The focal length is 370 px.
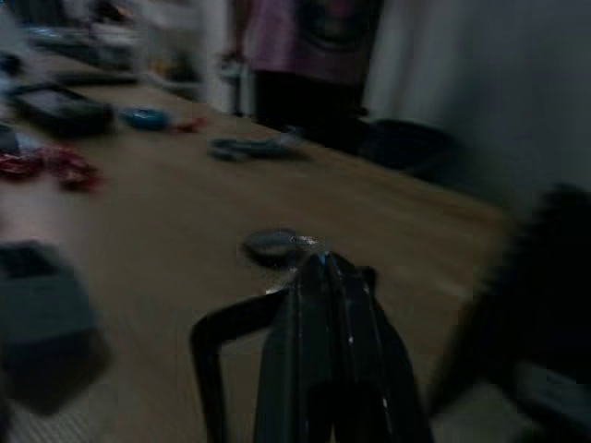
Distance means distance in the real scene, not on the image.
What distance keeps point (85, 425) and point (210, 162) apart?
0.378 meters

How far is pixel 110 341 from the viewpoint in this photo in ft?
0.797

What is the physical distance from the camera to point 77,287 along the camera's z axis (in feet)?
0.766

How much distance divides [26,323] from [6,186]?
0.904 feet

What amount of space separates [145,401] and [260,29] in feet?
3.449

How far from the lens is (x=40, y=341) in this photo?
20.0 centimetres

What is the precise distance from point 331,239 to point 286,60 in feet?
2.609

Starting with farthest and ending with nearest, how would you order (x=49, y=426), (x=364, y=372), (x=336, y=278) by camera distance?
(x=49, y=426)
(x=336, y=278)
(x=364, y=372)

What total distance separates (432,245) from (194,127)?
44.1 cm

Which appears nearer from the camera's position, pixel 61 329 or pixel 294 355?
pixel 294 355

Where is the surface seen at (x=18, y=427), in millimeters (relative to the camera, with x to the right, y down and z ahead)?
(-145, 106, 190)

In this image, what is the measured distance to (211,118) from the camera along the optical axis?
0.705 metres

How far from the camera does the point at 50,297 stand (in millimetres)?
219

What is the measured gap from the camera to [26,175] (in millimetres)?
424

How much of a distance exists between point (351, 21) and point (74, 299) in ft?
3.108

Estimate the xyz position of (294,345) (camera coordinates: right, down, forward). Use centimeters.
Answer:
(0.0, 2.4, 7.2)

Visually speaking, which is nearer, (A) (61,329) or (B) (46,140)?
(A) (61,329)

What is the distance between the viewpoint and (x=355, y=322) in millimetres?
76

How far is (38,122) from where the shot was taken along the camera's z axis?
575 millimetres

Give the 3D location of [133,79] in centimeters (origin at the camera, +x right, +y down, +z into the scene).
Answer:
(-39.1, -34.9, 88.0)

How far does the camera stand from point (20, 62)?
0.855 m

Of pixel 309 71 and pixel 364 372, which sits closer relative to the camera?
pixel 364 372

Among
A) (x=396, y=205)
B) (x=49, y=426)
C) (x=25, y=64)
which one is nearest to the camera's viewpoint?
(x=49, y=426)
